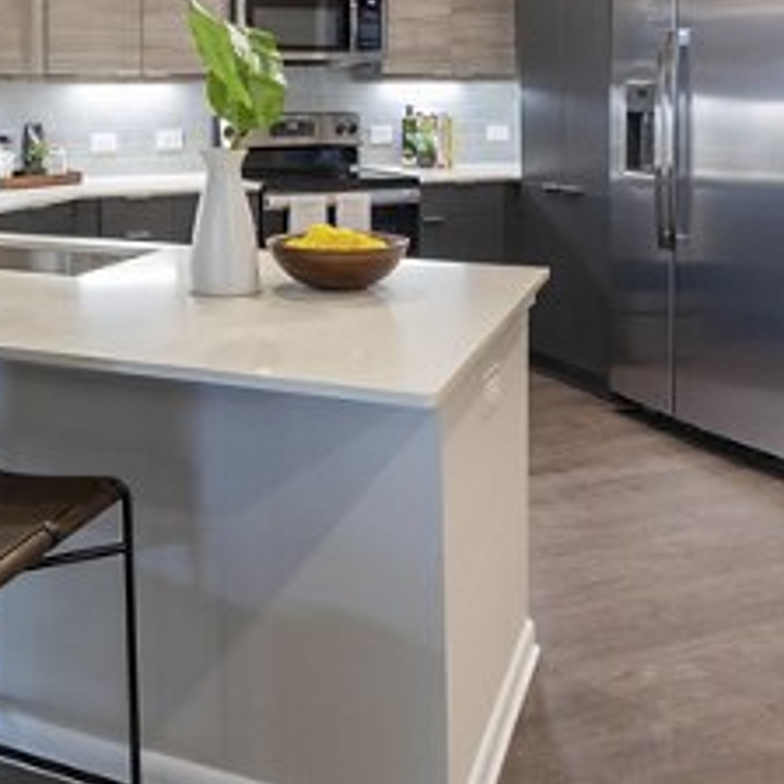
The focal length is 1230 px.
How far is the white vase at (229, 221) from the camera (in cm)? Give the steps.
Opposite edges: (225, 145), (224, 297)
Actual size: about 29.5 cm
Size in pixels = sqrt((225 - 224)^2 + (297 - 145)^2) = 152 px
Depth = focal length * actual size / size in pixels = 1230 * 29.5 / 152 = 238.7 cm
